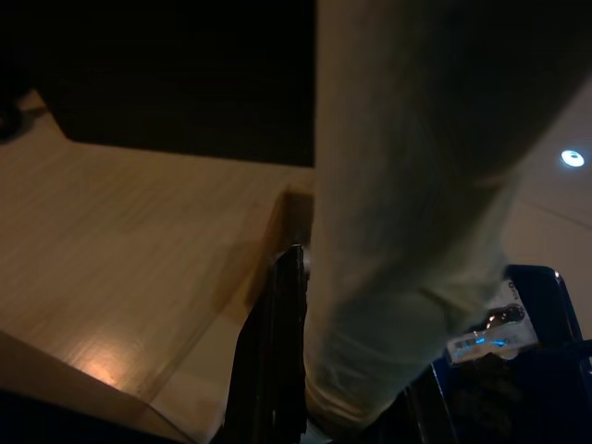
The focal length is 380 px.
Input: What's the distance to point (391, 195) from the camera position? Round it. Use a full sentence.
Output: The distance between the camera and point (391, 195) comes out to 7 cm.
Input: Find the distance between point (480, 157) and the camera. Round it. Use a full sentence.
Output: The camera is separated from point (480, 157) by 6 cm.
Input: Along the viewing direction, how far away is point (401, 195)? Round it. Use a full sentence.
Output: Point (401, 195) lies at roughly 7 cm from the camera.
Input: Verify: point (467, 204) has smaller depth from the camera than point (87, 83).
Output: Yep
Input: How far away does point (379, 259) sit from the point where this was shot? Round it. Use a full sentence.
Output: The depth of point (379, 259) is 8 cm.
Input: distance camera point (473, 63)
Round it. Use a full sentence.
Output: Measured from the camera, point (473, 63) is 6 cm away.
